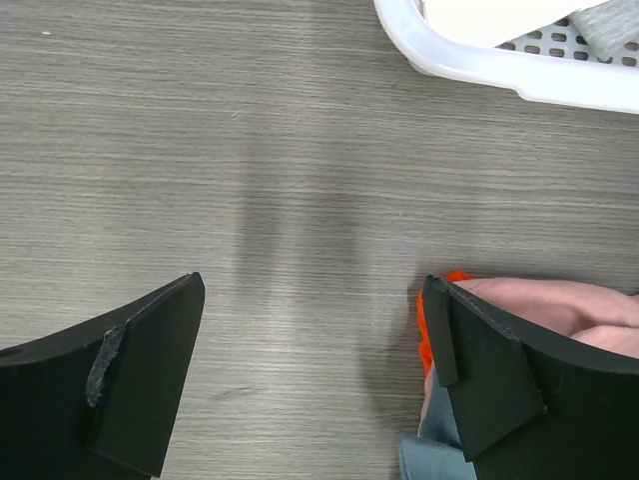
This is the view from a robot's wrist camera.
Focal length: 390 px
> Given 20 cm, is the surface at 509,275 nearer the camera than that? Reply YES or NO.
NO
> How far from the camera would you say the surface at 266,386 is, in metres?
0.258 m or so.
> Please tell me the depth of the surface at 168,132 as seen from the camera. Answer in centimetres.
Looks like 24.5 cm.
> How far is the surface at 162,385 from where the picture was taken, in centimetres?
11.2 cm from the camera.
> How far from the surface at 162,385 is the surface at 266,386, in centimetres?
roughly 15.6 cm
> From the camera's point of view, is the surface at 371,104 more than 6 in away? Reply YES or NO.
YES
